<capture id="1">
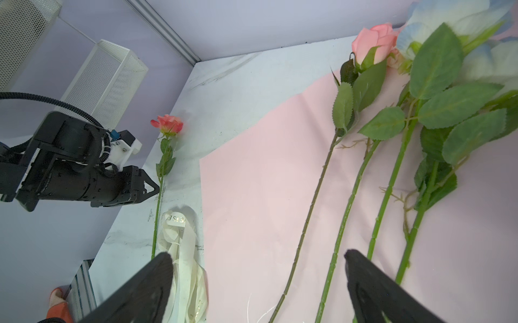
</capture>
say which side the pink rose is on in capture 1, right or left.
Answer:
right
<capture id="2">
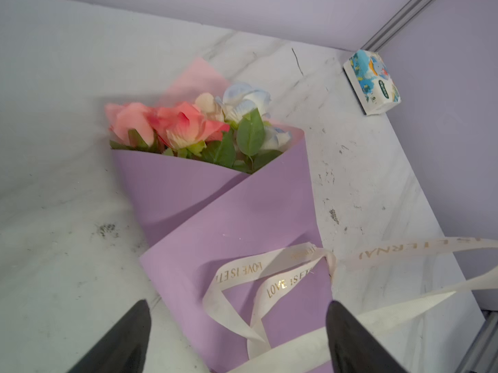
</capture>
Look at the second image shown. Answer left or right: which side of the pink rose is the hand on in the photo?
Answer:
right
